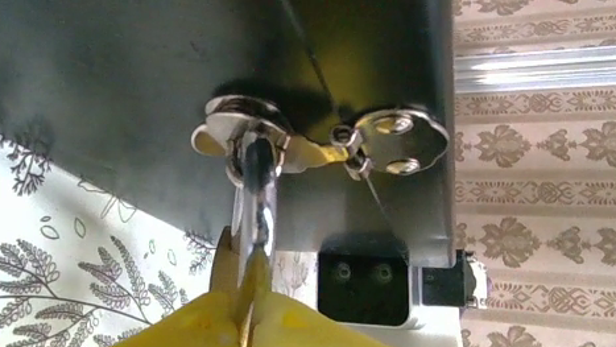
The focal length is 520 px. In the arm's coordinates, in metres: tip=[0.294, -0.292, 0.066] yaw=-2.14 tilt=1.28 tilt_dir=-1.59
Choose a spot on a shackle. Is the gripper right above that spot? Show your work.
Shackle: at (259, 193)
Going straight down, the gripper lands at: (30, 303)
Error right in the picture ~ -0.011 m (as if seen from straight overhead; perspective puts the point's pixel right of the landing spot)
Error up in the picture ~ 0.024 m
Picture right, in the arm's axes = (cos(yaw), sin(yaw)) = (cos(-2.14), sin(-2.14)) = (-0.539, -0.842)
Picture up, in the arm's axes = (-sin(yaw), cos(yaw)) = (0.842, -0.539)
Move = error right * picture right + error up * picture up = -0.011 * (-0.539, -0.842) + 0.024 * (0.842, -0.539) = (0.026, -0.004) m
Goal = tip + move = (0.294, -0.292) + (0.026, -0.004) = (0.320, -0.296) m
Length of the move = sqrt(0.026**2 + (-0.004)**2) = 0.026 m
Lined up (within 0.02 m)? 0.026 >= 0.02, so no
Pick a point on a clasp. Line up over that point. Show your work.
Clasp: at (248, 123)
Going straight down, the gripper lands at: (30, 303)
Error right in the picture ~ -0.010 m (as if seen from straight overhead; perspective puts the point's pixel right of the landing spot)
Error up in the picture ~ 0.035 m
Picture right, in the arm's axes = (cos(yaw), sin(yaw)) = (cos(-2.14), sin(-2.14)) = (-0.539, -0.842)
Picture up, in the arm's axes = (-sin(yaw), cos(yaw)) = (0.842, -0.539)
Move = error right * picture right + error up * picture up = -0.010 * (-0.539, -0.842) + 0.035 * (0.842, -0.539) = (0.035, -0.010) m
Goal = tip + move = (0.294, -0.292) + (0.035, -0.010) = (0.329, -0.302) m
Length of the move = sqrt(0.035**2 + (-0.010)**2) = 0.036 m
Lined up before the move (within 0.02 m)? 0.036 >= 0.02, so no
